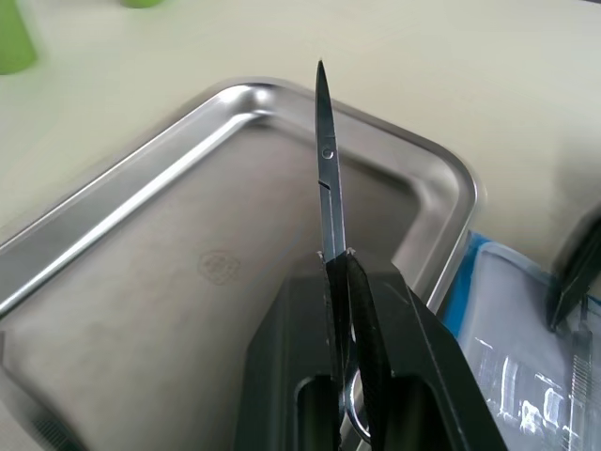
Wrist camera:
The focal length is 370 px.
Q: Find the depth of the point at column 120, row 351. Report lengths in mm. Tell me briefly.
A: The camera is separated from the point at column 120, row 351 by 183 mm.
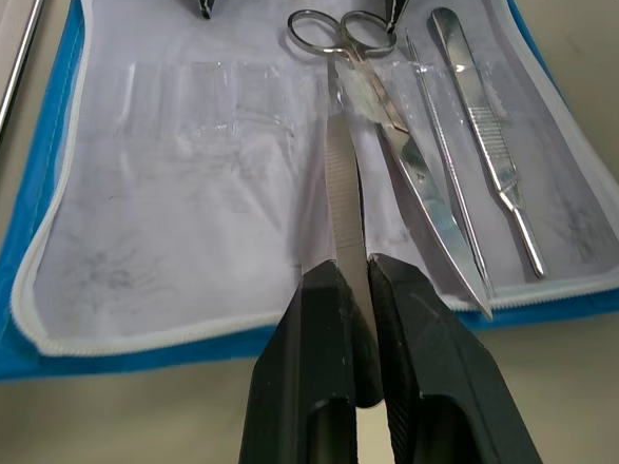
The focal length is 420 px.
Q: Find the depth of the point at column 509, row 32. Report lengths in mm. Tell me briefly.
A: The camera is separated from the point at column 509, row 32 by 158 mm.
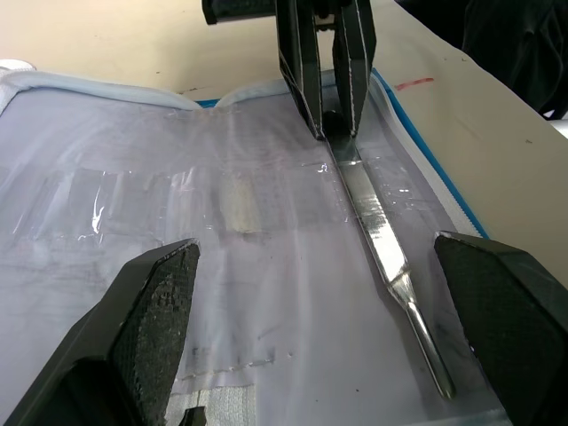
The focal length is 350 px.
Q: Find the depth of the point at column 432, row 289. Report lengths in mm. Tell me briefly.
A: The camera is separated from the point at column 432, row 289 by 94 mm.
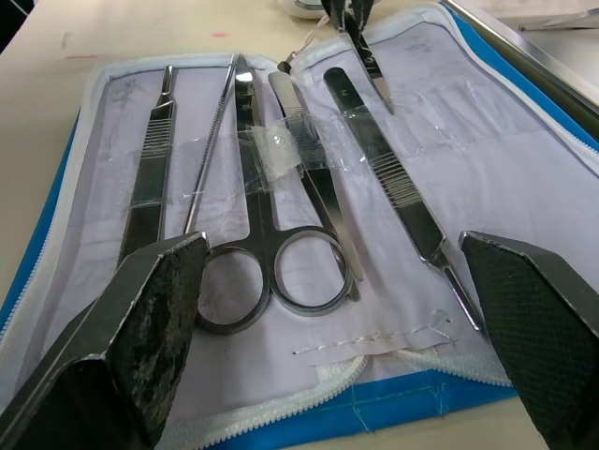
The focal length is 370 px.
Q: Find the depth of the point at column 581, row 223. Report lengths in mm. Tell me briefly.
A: The camera is separated from the point at column 581, row 223 by 104 mm.
